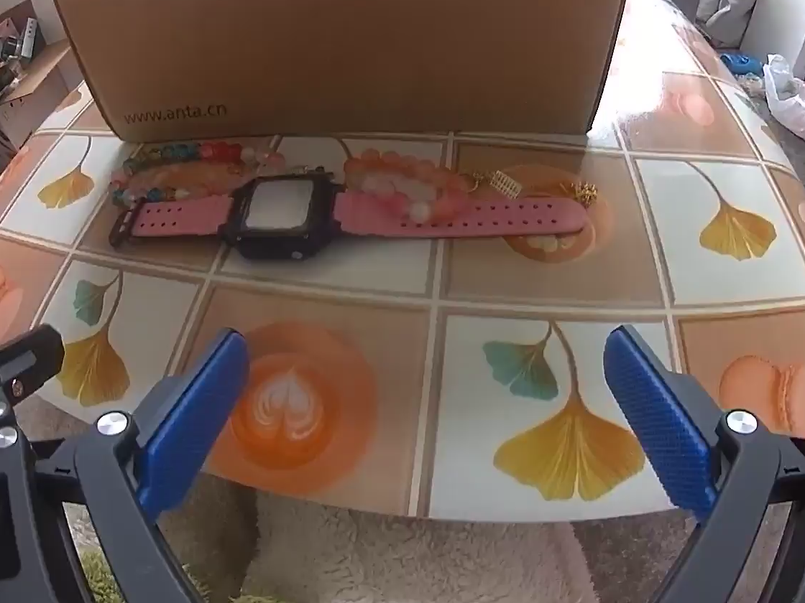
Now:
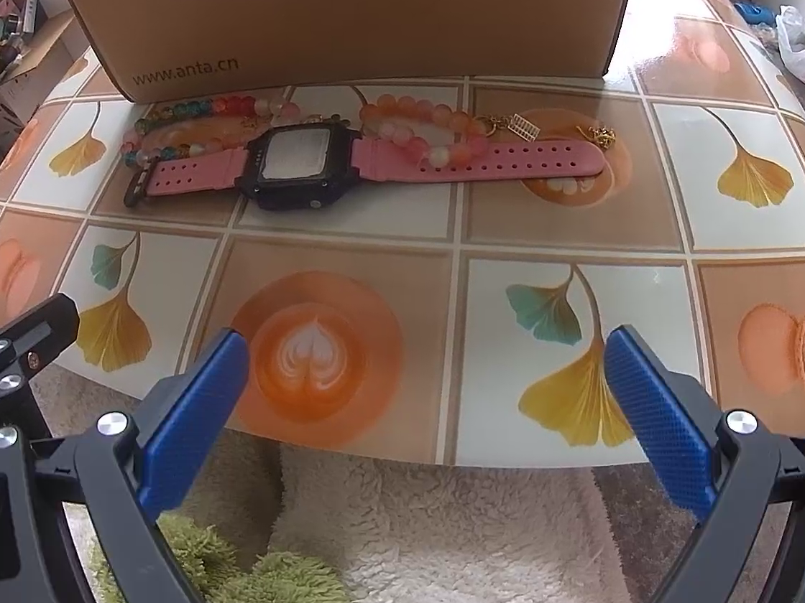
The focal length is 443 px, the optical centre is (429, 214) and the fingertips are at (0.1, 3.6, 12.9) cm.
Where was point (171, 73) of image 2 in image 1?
[161, 114]
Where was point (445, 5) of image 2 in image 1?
[431, 60]
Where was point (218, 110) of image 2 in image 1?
[205, 155]
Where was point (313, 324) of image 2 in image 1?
[289, 374]
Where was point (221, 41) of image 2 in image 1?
[211, 86]
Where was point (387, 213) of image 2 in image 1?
[367, 268]
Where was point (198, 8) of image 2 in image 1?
[190, 52]
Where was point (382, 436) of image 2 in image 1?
[356, 487]
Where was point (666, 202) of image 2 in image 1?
[647, 257]
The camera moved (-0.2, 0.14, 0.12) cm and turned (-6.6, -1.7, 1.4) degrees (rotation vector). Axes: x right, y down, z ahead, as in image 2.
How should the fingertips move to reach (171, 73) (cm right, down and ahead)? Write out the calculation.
In image 1: (161, 114)
Lens distortion: too large to triangulate
Depth by eye ≈ 19.1 cm
Right of the camera ≈ -13.2 cm
Down from the camera ≈ -7.2 cm
From the fingertips = (right, down, depth) - fingertips = (-13.2, -7.2, 19.1) - (0.1, 3.6, 12.9) = (-13.3, -10.8, 6.2) cm
Is that point where the fingertips would close? no
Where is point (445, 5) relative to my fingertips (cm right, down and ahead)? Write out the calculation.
In image 1: (431, 60)
Lens distortion: too large to triangulate
Depth by eye ≈ 16.9 cm
Right of the camera ≈ 0.7 cm
Down from the camera ≈ -8.7 cm
From the fingertips = (right, down, depth) - fingertips = (0.7, -8.7, 16.9) - (0.1, 3.6, 12.9) = (0.6, -12.3, 4.0) cm
Is that point where the fingertips would close? no
